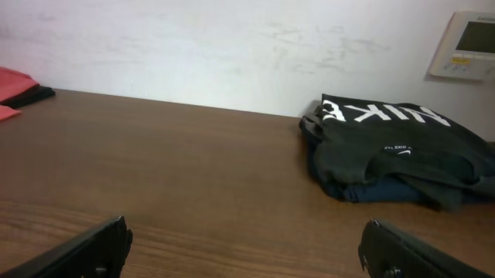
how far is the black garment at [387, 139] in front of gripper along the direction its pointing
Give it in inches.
Approx. 11.3 inches.
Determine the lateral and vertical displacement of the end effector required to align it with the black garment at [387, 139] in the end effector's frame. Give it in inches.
8.7 inches to the right, then 3.7 inches down.
